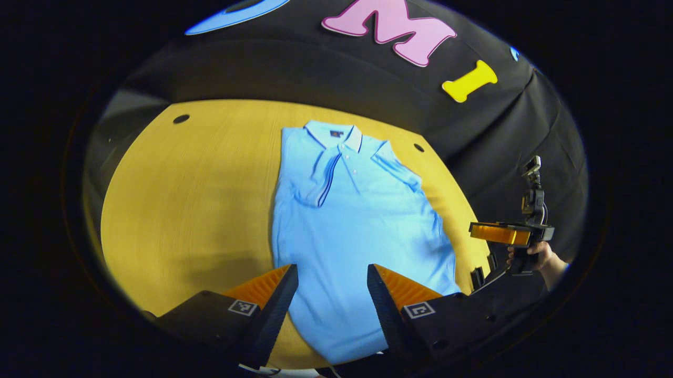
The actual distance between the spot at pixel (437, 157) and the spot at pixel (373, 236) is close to 0.66 meters.
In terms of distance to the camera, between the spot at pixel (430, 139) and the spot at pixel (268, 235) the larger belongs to the spot at pixel (430, 139).
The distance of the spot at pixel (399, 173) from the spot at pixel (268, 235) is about 0.35 meters.
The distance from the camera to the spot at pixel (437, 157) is 0.71 meters.
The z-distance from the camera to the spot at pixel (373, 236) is 0.28 meters.
